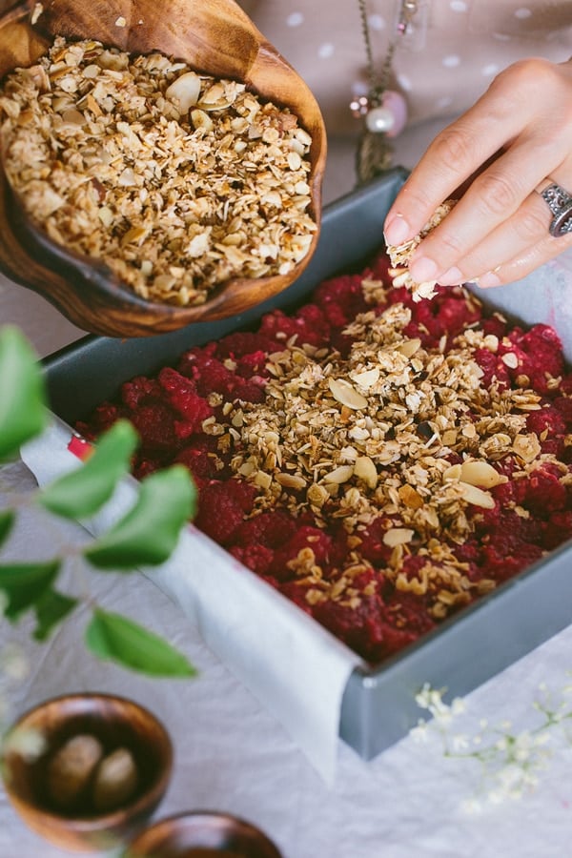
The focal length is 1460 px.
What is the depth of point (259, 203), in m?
0.651
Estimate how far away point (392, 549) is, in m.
0.635
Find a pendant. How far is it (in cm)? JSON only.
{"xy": [379, 135], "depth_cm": 90.2}
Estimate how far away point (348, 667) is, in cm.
55.3
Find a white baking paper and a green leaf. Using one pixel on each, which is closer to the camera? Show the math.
White baking paper: pixel (236, 620), depth ≈ 59.6 cm
Green leaf: pixel (134, 646), depth ≈ 50.9 cm
Depths: 50.9 < 59.6
Closer to the camera: green leaf
